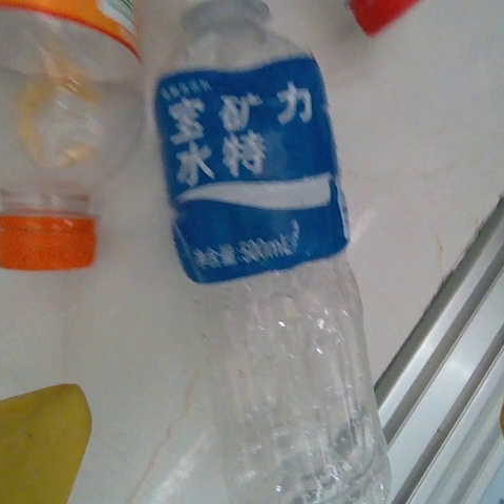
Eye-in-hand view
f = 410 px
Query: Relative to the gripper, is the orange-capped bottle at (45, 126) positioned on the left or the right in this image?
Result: Left.
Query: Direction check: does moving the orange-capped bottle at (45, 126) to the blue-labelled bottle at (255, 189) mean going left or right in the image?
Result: Right.
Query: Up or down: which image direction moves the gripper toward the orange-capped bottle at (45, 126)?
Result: Up.
